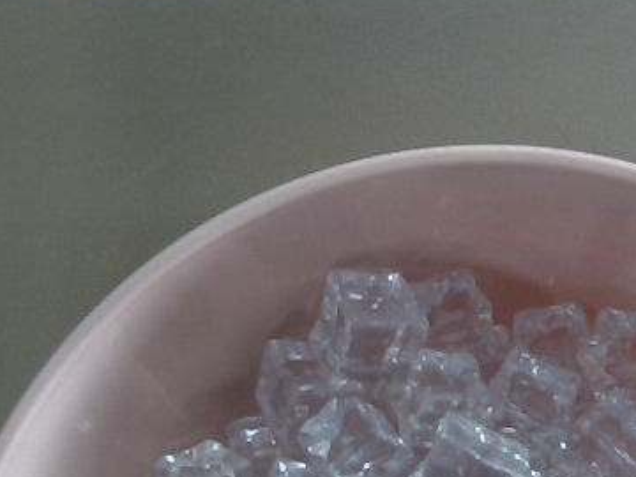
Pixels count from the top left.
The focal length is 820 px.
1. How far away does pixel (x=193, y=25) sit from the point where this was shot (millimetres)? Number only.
270
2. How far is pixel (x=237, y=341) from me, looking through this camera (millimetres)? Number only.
198
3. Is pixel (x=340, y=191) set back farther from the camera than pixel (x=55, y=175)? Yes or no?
No
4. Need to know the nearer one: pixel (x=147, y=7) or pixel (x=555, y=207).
pixel (x=555, y=207)
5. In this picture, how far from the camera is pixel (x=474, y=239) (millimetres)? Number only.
185
